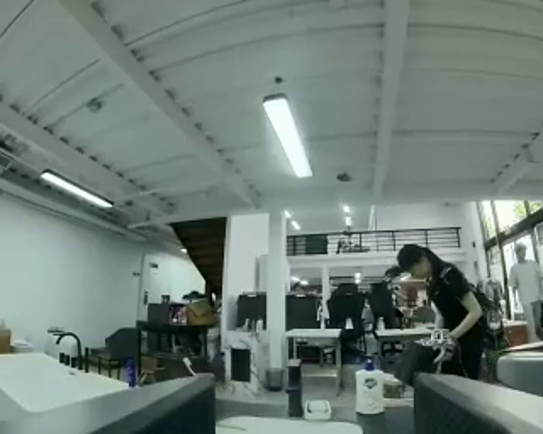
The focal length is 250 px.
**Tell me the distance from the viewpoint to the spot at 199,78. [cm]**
221.7 cm

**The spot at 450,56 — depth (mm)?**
1649 mm

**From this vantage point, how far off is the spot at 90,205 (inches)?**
183.6 in

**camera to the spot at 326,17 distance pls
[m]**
1.592 m

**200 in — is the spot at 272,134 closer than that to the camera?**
yes

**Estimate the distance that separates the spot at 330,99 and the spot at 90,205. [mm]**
4717 mm

